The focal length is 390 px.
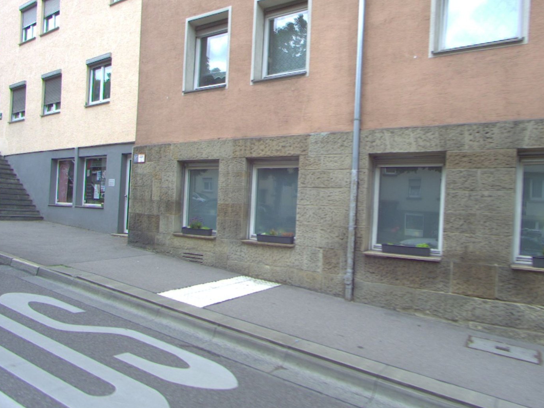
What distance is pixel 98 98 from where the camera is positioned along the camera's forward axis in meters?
13.9

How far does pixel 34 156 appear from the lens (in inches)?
576

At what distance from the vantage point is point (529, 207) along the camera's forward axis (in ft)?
17.3

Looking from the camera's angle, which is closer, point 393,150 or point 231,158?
point 393,150

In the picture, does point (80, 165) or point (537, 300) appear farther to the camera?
point (80, 165)

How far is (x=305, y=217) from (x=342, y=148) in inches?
51.4

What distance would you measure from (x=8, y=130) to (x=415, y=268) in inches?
646

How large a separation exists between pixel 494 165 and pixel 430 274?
1.73m

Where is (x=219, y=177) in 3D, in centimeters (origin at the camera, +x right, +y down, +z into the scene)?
(-104, -50, 790)

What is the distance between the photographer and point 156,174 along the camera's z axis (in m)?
9.04

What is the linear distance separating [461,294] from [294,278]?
2765 millimetres

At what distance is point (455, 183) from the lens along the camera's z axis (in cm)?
547

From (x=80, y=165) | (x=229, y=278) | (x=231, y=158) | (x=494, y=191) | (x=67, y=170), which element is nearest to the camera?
(x=494, y=191)

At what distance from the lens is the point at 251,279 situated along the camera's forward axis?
283 inches

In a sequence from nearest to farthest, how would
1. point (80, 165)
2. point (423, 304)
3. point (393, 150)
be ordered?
point (423, 304) < point (393, 150) < point (80, 165)

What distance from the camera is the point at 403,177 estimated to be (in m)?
6.31

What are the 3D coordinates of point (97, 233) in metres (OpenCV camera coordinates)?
(-5.09, 0.84, 11.81)

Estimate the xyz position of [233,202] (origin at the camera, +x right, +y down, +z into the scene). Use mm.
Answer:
(-737, -18, 7724)

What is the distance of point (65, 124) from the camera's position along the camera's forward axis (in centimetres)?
1330

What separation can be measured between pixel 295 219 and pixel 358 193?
4.85 feet

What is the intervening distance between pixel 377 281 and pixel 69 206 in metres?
10.7

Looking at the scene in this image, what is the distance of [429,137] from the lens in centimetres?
574

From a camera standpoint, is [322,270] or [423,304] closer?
[423,304]
